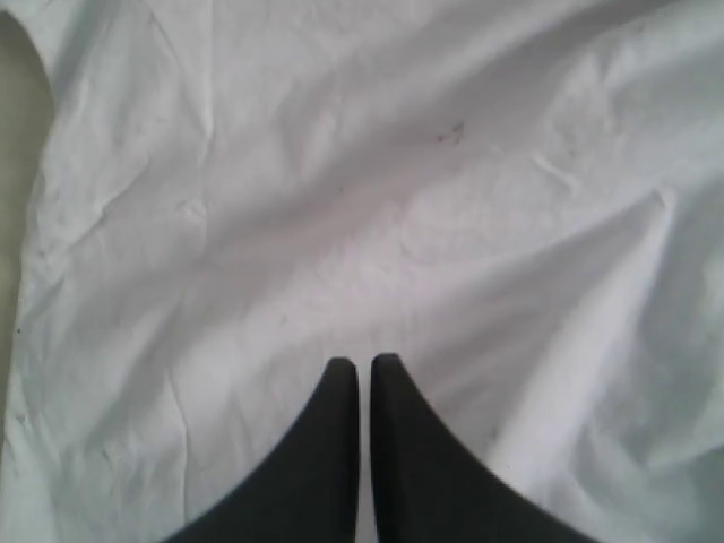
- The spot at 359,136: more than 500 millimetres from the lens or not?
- No
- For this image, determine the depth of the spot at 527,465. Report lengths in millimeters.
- Approx. 213 millimetres
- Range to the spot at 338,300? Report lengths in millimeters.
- Approx. 233 millimetres
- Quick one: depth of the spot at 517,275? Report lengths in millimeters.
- Approx. 217 millimetres
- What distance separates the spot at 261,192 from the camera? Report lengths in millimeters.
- Approx. 243 millimetres
